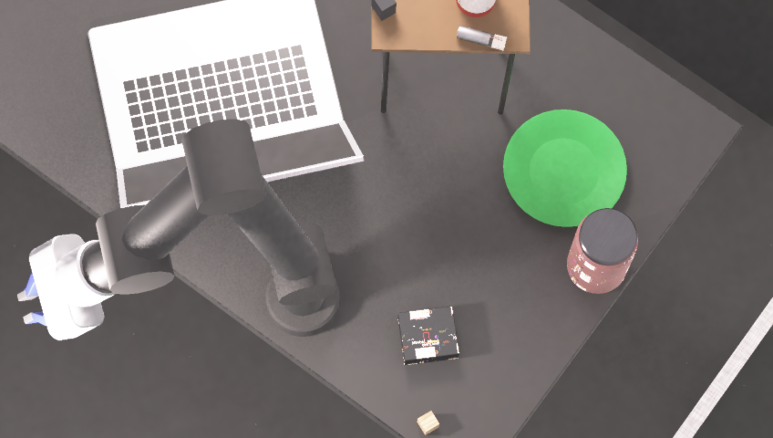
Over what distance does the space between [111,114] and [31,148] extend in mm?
124

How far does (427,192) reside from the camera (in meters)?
3.16

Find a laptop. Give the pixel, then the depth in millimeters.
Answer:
[218,80], 3193 millimeters

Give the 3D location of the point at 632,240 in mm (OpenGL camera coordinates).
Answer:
(332, -29, -2993)

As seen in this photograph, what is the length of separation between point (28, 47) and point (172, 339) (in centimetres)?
79.1

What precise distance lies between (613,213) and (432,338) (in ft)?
1.00

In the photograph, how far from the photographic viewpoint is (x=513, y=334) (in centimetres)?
310.3

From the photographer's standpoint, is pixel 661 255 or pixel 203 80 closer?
pixel 203 80

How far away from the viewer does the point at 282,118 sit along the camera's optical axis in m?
3.18

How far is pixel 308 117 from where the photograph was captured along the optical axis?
3180mm

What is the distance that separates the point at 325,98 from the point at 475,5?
35.6 cm

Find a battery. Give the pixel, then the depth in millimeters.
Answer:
[481, 37], 2931 millimeters

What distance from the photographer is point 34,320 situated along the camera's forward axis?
2.80m

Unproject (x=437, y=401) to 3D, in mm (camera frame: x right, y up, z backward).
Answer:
(70, -254, -3072)

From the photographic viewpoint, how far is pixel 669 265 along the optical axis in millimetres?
3902

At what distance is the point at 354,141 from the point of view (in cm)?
306.2

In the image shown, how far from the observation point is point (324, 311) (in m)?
3.07

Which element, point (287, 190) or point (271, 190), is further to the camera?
point (287, 190)

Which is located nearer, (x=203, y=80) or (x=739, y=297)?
(x=203, y=80)
